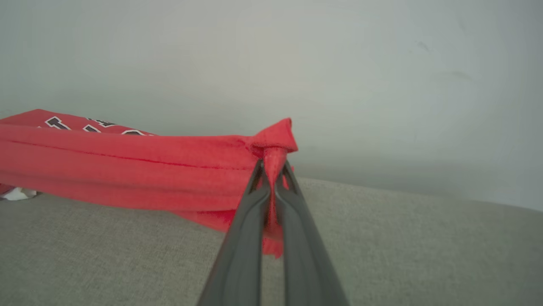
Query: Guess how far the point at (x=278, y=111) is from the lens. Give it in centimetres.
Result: approximately 29.9 centimetres
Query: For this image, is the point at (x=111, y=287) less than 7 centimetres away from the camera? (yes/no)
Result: no
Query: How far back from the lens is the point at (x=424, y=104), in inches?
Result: approximately 10.3 inches
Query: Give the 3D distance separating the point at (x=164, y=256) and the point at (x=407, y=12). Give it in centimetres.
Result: approximately 31.8 centimetres
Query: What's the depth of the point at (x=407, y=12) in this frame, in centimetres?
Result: approximately 19.4 centimetres
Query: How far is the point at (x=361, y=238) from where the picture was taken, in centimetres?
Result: approximately 19.2 centimetres
